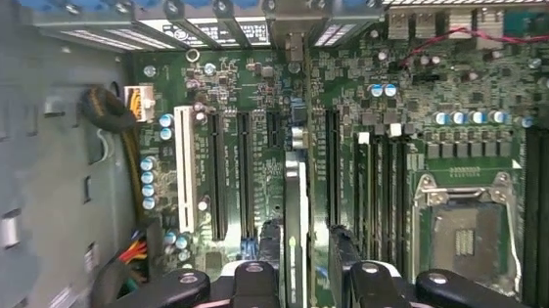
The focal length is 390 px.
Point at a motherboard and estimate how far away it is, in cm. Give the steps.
Position in the image: (378, 137)
Edge pixels: (146, 212), (525, 148)
Size in the image = sqrt((525 - 146)^2 + (212 - 148)^2) = 384 px
Real size ≈ 27.5 cm
Depth = focal length * real size / size in the image = 390 * 27.5 / 384 = 27.9 cm
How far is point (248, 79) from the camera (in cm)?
26.8
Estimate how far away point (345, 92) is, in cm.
27.0
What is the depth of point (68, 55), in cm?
19.6
